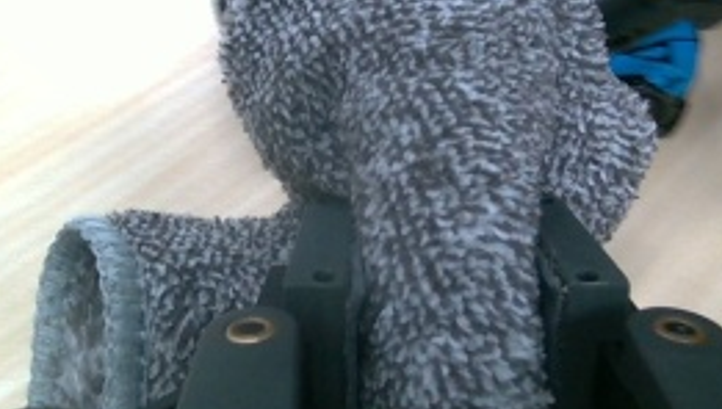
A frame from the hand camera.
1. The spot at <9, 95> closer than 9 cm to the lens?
No
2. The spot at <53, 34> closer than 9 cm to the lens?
No
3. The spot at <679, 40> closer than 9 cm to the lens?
No
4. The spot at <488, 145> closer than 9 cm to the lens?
Yes
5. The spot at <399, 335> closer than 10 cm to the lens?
Yes
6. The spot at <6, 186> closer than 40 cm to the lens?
Yes
